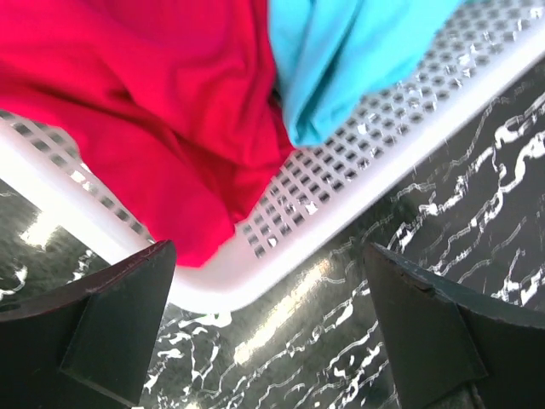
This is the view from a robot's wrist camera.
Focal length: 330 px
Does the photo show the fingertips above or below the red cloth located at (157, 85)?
below

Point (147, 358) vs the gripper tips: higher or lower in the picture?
lower

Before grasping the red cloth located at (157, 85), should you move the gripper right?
no

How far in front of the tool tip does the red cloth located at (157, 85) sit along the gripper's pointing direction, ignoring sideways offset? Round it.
0.08 meters

